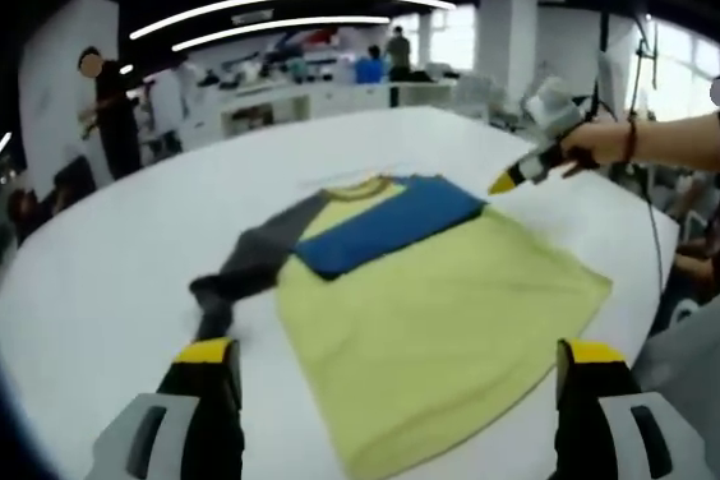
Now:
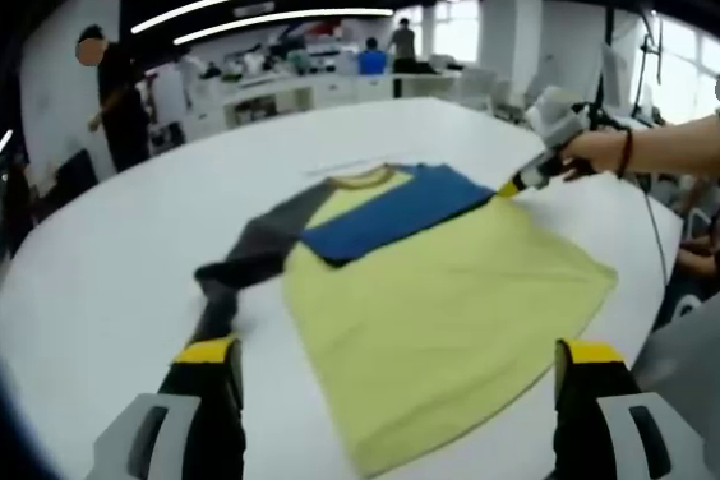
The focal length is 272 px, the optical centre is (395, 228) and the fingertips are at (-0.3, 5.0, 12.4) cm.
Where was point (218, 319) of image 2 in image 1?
[213, 331]
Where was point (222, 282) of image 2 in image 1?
[217, 294]
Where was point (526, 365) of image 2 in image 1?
[520, 376]
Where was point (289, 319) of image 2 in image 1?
[283, 332]
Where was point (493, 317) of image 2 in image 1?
[487, 328]
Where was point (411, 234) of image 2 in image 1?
[405, 246]
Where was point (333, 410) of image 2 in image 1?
[328, 421]
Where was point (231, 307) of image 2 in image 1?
[226, 318]
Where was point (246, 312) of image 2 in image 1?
[240, 324]
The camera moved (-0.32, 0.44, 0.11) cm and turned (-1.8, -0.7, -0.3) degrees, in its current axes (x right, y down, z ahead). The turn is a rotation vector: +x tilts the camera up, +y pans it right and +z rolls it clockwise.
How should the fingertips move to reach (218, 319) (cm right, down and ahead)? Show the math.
Same point in image 1: (213, 331)
Lens distortion: too large to triangulate
Depth: about 21.8 cm
Right of the camera: about -17.6 cm
Down from the camera: about 9.0 cm
From the fingertips = (right, down, depth) - fingertips = (-17.6, 9.0, 21.8) - (-0.3, 5.0, 12.4) = (-17.3, 4.0, 9.4) cm
Between the fingers? no
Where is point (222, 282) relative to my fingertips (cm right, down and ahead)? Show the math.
Same point in image 1: (217, 294)
Lens distortion: too large to triangulate
Depth: about 25.8 cm
Right of the camera: about -19.5 cm
Down from the camera: about 6.1 cm
From the fingertips = (right, down, depth) - fingertips = (-19.5, 6.1, 25.8) - (-0.3, 5.0, 12.4) = (-19.2, 1.1, 13.4) cm
Between the fingers? no
